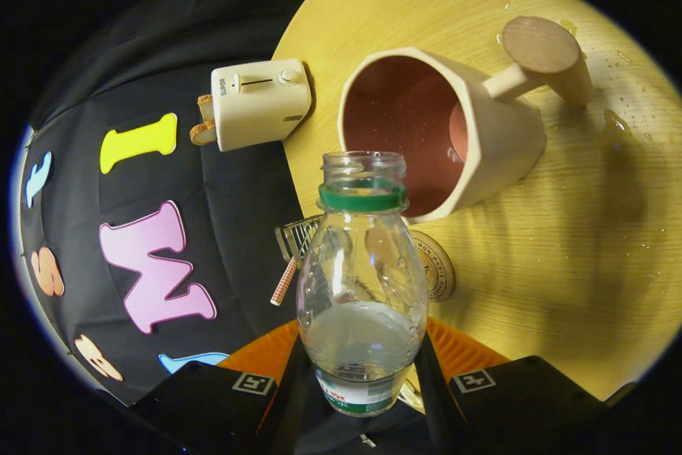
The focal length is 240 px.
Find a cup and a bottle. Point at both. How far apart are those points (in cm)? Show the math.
Cup: pixel (426, 109), depth ≈ 14.4 cm
Bottle: pixel (361, 284), depth ≈ 8.7 cm
Difference across the image ≈ 12.2 cm
Depth difference = 14.4 − 8.7 = 5.7 cm
Distance = √(difference across the image² + depth difference²) = √(12.2² + 5.7²) = 13.5 cm
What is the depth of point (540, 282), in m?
0.151
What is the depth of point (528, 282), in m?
0.161
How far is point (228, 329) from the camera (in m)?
0.503
